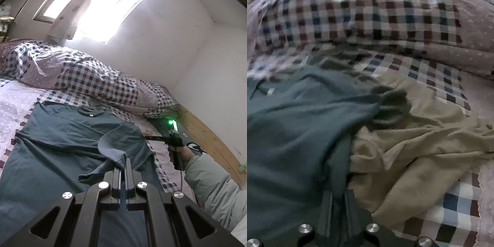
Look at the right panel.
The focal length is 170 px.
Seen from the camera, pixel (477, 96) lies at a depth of 16.4 inches.
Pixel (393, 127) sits 10.1 inches from the camera.
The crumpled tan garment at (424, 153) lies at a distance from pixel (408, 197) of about 3.2 inches.
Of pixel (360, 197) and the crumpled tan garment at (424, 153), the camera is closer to pixel (360, 197).
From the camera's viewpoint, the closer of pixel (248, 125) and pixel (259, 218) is pixel (259, 218).
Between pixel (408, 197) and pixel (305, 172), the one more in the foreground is pixel (305, 172).
